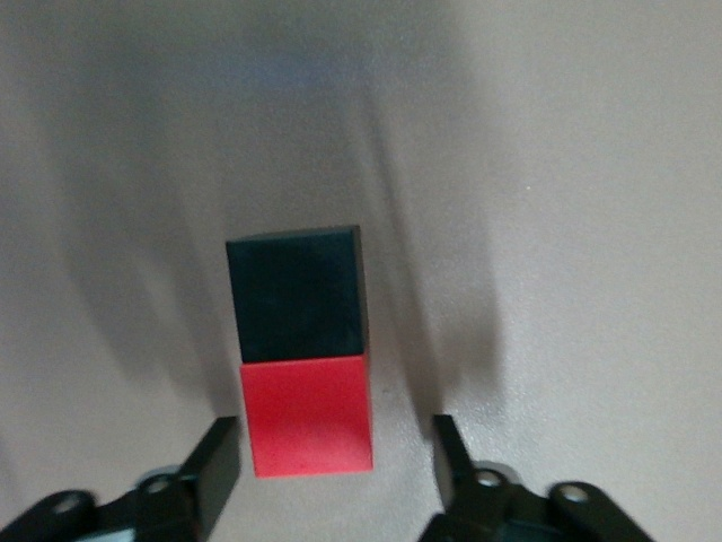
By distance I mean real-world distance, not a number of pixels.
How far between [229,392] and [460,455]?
8.6 centimetres

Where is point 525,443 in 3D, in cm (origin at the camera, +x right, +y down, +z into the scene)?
(5.9, 6.2, 15.9)

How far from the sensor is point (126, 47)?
5.71 inches

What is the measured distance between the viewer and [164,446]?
166 millimetres

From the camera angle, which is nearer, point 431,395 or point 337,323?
point 337,323

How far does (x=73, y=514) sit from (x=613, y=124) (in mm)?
185

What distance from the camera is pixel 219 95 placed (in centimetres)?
14.5

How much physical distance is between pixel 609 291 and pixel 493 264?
0.041 m

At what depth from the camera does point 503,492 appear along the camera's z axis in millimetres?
105

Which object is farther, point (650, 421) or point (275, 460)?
point (650, 421)

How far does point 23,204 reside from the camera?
15.5 centimetres

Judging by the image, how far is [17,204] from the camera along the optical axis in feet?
0.510

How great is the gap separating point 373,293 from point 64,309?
4.51 inches

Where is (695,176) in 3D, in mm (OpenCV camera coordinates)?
(110, -32, 143)

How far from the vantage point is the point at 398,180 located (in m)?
0.148

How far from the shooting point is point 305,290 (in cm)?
11.6

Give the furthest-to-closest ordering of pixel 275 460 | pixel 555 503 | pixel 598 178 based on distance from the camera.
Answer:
pixel 598 178
pixel 275 460
pixel 555 503

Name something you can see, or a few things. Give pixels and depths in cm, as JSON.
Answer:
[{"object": "red cube", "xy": [307, 414], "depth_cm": 12.1}, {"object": "black cube", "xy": [296, 291], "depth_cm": 11.7}]
